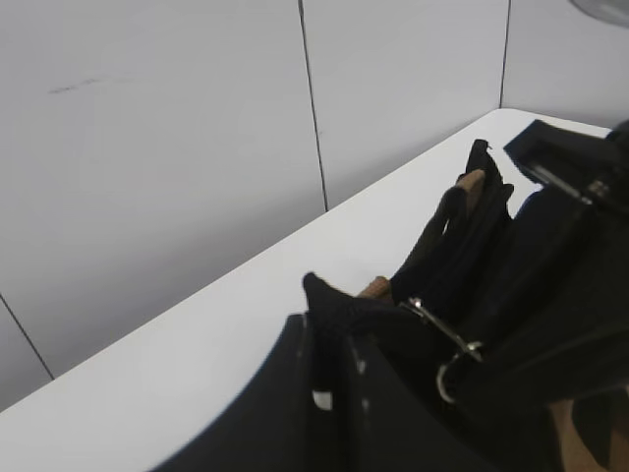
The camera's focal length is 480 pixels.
How far away does the grey panelled wall at column 198, row 129 sit from the point where this was shot? -> The camera sees the grey panelled wall at column 198, row 129 at a depth of 0.505m.
What's the distance to the spot at column 13, row 296 from the camera position? -> Relative to the camera, the spot at column 13, row 296 sits at a depth of 0.471m.
I need to know: is the spot at column 244, row 309 over 0.3m from the camera? Answer yes or no. -> yes
Tell me the distance between the grey panelled wall at column 198, row 129 and the spot at column 121, row 178. -> The distance from the grey panelled wall at column 198, row 129 to the spot at column 121, row 178 is 0.091m.
Is the spot at column 121, row 178 nearer than 1m to the camera or not? Answer yes or no. -> yes
Give me the depth of the spot at column 450, row 111. -> In this image, the depth of the spot at column 450, row 111 is roughly 0.731m.
Which one is closer to the lens, the spot at column 148, row 231 or the spot at column 460, row 76, in this image? -> Depth-wise, of the spot at column 148, row 231 and the spot at column 460, row 76, the nearer is the spot at column 148, row 231.
In this picture, how far from the camera is the spot at column 274, row 145? -> Along the camera's viewing axis, the spot at column 274, row 145 is 0.570m out.
